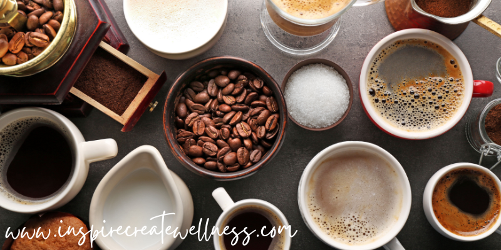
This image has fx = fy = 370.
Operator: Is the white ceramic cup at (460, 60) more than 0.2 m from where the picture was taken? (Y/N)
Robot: Y.
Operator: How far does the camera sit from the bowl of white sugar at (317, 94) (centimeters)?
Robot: 33.4 cm.
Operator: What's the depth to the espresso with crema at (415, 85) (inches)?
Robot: 13.0 in.
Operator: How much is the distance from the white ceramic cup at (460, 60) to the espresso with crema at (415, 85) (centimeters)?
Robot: 4.2 cm.
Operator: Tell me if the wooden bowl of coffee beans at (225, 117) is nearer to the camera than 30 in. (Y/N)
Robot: Y.
